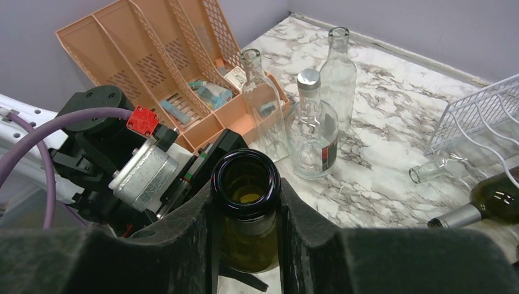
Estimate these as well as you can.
the wine bottle at (492, 204) less than 10 in from the end effector fingertips
(Y/N)
=> N.
I need to line up with the silver cap at (308, 76). How far sideways? (Unit: inches)
=> Right by 2.9 in.
Depth estimate for the short bottle at (260, 91), please. (Unit: inches)
=> 16.7 in.
Depth of the silver cap at (308, 76) from the viewer? (Unit: inches)
=> 14.7 in.
teleop check: sideways distance from claw to the short bottle at (260, 91)? (Unit: inches)
=> Right by 0.2 in.
